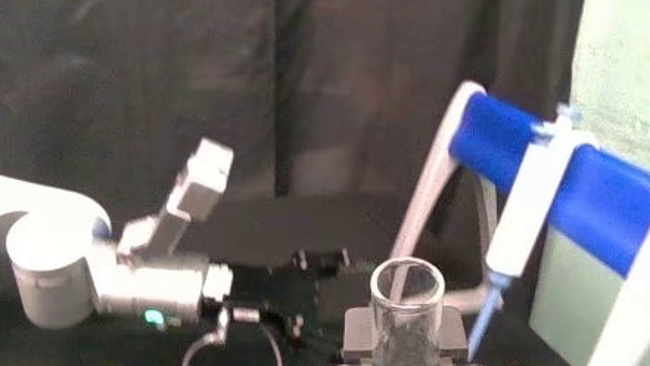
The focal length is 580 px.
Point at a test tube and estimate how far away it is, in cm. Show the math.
Pixel: (407, 287)
Endpoints: (373, 350), (438, 350)
Size in the image = 438 - 373 = 65 px
True size ~ 1.6 cm
Depth = focal length * true size / size in the image = 580 * 1.6 / 65 = 14.3 cm
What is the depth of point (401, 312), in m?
0.135
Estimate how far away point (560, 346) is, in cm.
105.4
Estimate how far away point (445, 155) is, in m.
0.608
